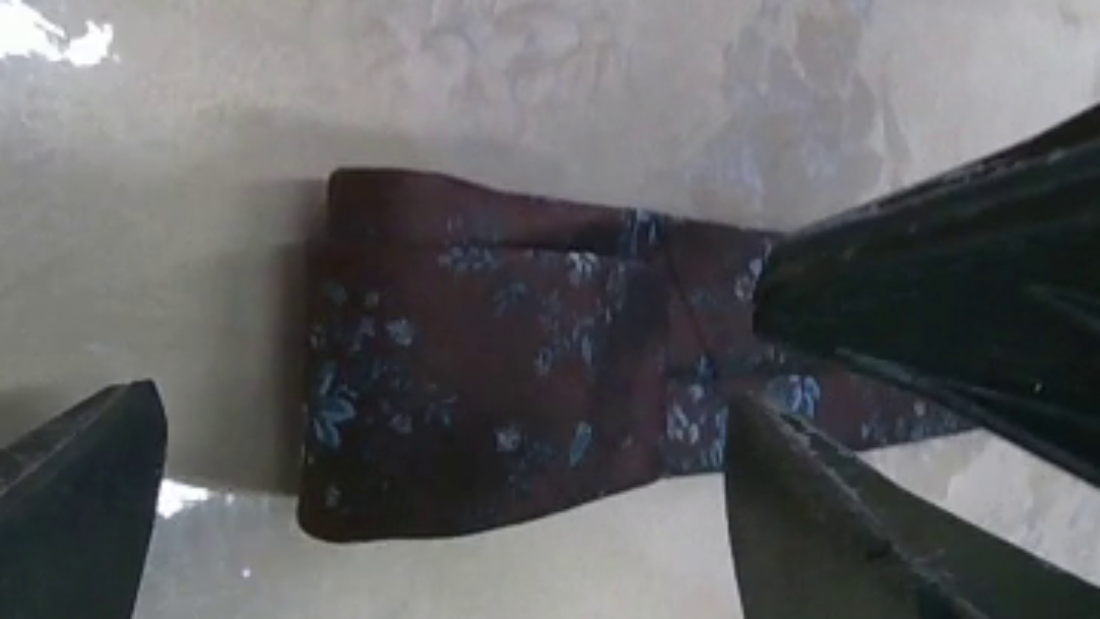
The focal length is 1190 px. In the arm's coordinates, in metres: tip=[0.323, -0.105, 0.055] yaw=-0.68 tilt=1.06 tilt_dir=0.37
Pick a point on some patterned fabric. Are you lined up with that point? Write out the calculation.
Patterned fabric: pixel (522, 358)
Spot straight below the gripper: (244, 379)
Offset right in the image ≈ 0.042 m
Offset up in the image ≈ 0.002 m
Image right, in the arm's axes = (cos(yaw), sin(yaw)) = (cos(-0.68), sin(-0.68)) = (0.778, -0.629)
Image up, in the arm's axes = (-sin(yaw), cos(yaw)) = (0.629, 0.778)
Move = offset right · image right + offset up · image up = 0.042 · (0.778, -0.629) + 0.002 · (0.629, 0.778) = (0.034, -0.025) m
New position = tip + move = (0.323, -0.105) + (0.034, -0.025) = (0.357, -0.130) m
Length of the move = √(0.034² + (-0.025)²) = 0.042 m
Lined up (within 0.02 m)? 0.042 ≥ 0.02, so no
